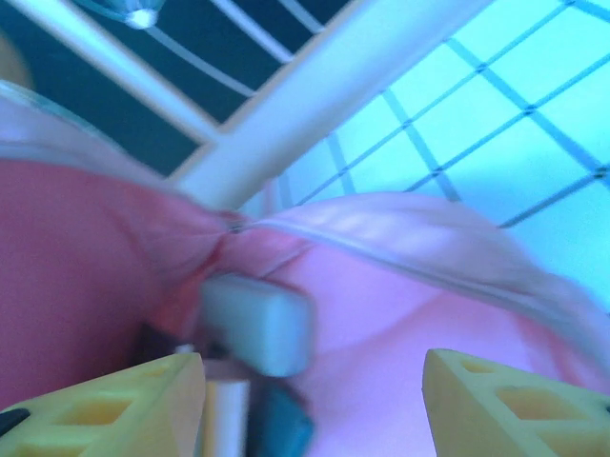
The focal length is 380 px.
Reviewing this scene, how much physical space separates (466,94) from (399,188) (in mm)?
130

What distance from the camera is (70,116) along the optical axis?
536 millimetres

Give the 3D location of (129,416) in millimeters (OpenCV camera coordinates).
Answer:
(-29, 31, 62)

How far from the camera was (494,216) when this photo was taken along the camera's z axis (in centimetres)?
32.7

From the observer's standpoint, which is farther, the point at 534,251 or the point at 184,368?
the point at 534,251

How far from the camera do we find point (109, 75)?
0.503 metres

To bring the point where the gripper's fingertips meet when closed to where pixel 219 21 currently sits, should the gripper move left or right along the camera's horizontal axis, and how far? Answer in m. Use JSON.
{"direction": "left", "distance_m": 0.110}

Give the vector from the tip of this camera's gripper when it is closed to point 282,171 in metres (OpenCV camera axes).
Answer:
(-0.038, -0.134, 0.524)

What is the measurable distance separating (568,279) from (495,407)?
0.250 m

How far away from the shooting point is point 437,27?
0.506 meters

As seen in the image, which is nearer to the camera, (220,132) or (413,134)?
(413,134)

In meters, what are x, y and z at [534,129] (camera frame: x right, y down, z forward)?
(0.211, -0.094, 0.343)

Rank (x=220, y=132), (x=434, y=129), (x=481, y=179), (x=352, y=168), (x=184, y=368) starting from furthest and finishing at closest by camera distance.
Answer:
(x=220, y=132) → (x=352, y=168) → (x=434, y=129) → (x=481, y=179) → (x=184, y=368)

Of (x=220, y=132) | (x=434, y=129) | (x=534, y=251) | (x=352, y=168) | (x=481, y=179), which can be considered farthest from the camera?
(x=220, y=132)

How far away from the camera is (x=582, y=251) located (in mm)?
268

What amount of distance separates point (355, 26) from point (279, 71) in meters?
0.117

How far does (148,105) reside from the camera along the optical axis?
1.767ft

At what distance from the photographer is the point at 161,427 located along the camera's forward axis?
70 mm

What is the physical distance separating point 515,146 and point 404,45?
0.255 m

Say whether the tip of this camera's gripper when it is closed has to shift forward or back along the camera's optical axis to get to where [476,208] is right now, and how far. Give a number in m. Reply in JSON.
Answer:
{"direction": "forward", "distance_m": 0.249}

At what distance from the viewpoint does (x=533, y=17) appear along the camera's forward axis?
0.411m

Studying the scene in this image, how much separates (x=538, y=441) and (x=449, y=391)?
0.023 meters

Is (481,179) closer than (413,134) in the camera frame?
Yes

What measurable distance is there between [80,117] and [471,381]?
24.34 inches

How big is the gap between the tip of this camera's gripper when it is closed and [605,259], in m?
0.263

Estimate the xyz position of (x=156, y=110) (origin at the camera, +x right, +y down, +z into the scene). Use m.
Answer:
(-0.216, -0.177, 0.546)

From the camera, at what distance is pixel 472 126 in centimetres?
39.4
